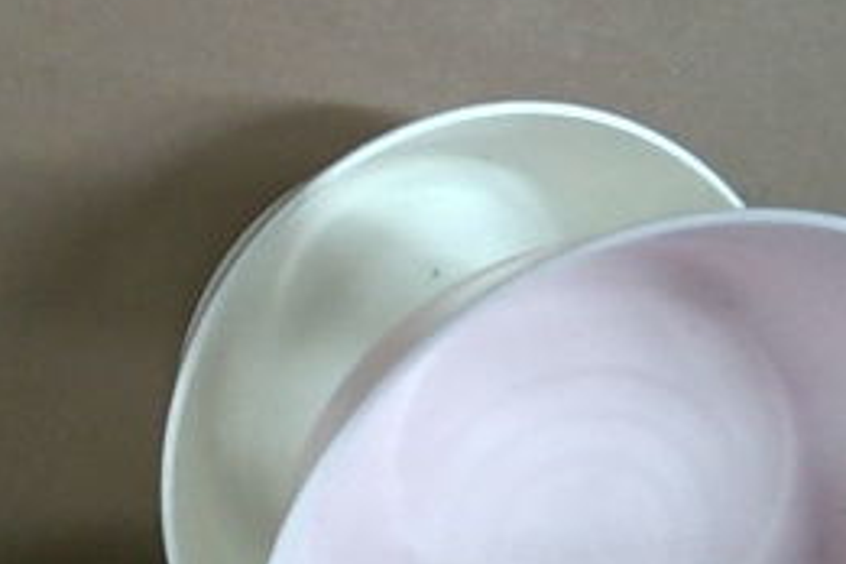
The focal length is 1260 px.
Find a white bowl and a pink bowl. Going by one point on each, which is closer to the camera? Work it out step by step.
White bowl: at (325, 329), depth ~ 23.5 cm
Pink bowl: at (724, 555), depth ~ 19.3 cm
Depths: 19.3 < 23.5
Answer: pink bowl
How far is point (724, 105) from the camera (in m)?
0.26
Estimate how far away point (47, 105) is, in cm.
21.9
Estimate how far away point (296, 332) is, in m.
0.23
